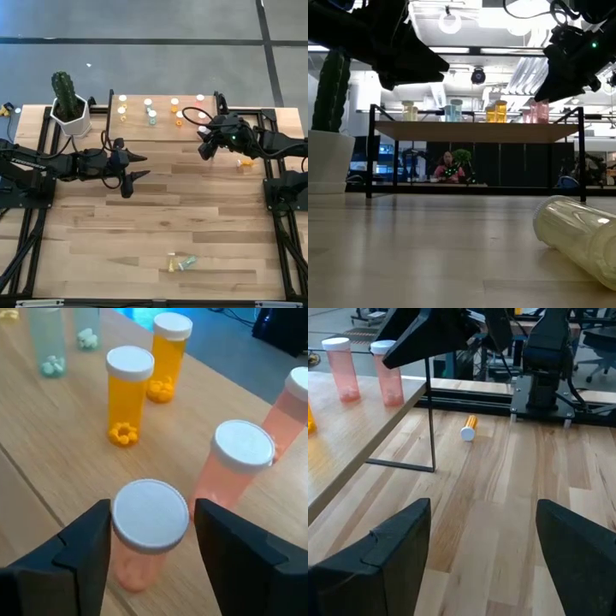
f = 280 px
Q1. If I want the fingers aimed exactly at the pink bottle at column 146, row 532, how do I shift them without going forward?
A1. 0.005 m to the left; 0.002 m down

